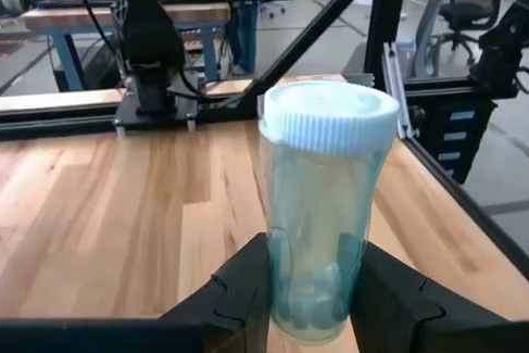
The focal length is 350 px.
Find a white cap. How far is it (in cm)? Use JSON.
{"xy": [328, 116], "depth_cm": 6.7}
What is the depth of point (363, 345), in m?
0.086
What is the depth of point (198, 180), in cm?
44.5
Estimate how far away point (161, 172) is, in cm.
46.1
